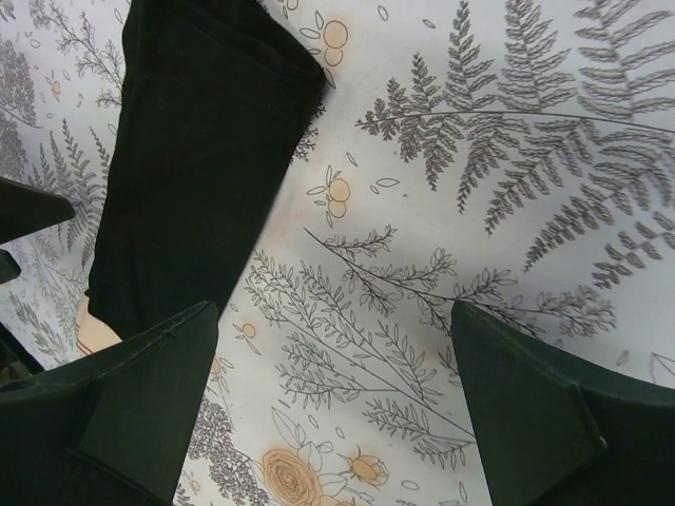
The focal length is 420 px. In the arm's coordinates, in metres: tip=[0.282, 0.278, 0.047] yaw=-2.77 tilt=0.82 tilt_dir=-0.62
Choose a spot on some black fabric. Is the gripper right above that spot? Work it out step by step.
Black fabric: at (222, 90)
Where the gripper would land: (372, 289)
Gap right in the image ≈ -0.054 m
Gap up in the image ≈ 0.080 m
Image right, in the arm's axes = (cos(yaw), sin(yaw)) = (cos(-2.77), sin(-2.77)) = (-0.932, -0.363)
Image up, in the arm's axes = (-sin(yaw), cos(yaw)) = (0.363, -0.932)
Move = gap right × image right + gap up × image up = -0.054 × (-0.932, -0.363) + 0.080 × (0.363, -0.932) = (0.079, -0.055) m
Goal = tip + move = (0.282, 0.278) + (0.079, -0.055) = (0.361, 0.223) m
Distance to move = √(0.079² + (-0.055)²) = 0.096 m
Lined up (within 0.02 m)? 0.096 ≥ 0.02, so no
